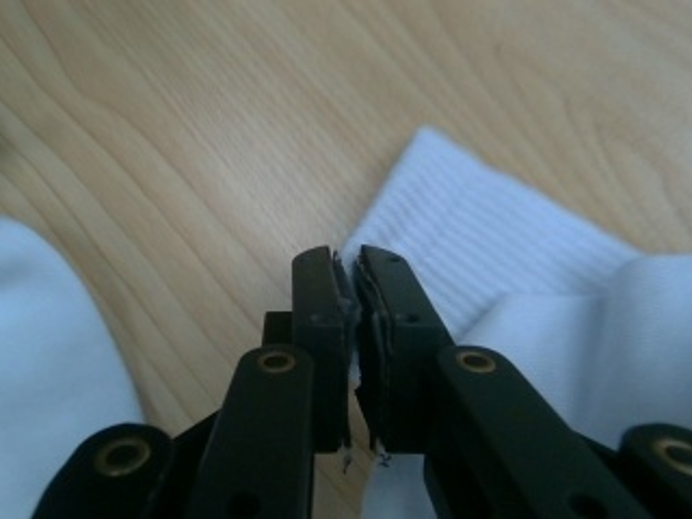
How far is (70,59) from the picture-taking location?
14.8 centimetres

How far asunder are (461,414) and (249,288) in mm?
76

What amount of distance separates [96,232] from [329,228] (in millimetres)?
67

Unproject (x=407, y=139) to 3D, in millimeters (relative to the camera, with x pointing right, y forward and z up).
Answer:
(18, 144, 36)

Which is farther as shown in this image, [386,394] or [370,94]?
[370,94]

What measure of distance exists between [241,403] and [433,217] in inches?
3.28

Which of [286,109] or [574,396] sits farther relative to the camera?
[286,109]

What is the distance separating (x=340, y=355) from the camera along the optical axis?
0.252 ft

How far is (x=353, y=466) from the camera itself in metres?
0.096

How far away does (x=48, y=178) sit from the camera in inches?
5.25

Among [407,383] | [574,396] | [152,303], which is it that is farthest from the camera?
[152,303]

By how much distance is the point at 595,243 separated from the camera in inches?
5.11

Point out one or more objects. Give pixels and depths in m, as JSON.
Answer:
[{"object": "ribbed cuff", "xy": [520, 247], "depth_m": 0.128}]

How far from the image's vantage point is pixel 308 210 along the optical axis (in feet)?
0.441

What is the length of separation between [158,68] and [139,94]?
0.011 metres

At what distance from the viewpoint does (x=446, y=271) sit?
125 mm

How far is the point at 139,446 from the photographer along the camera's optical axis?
5.6 centimetres

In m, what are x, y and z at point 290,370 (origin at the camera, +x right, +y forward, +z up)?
(-0.008, 0.069, -0.016)
